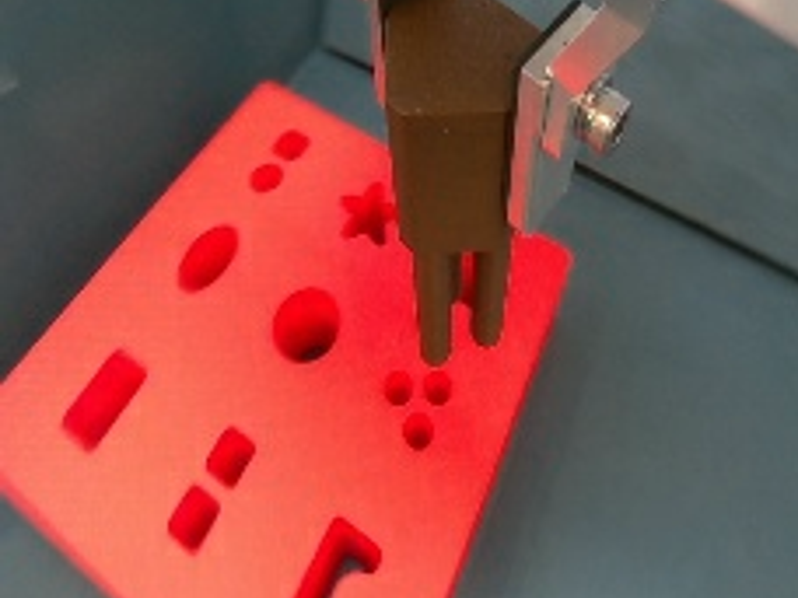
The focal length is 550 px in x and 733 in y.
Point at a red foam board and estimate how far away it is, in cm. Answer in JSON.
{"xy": [239, 414], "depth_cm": 26.6}
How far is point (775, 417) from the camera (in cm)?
33.1
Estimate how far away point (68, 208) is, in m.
0.318
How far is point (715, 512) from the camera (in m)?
0.303
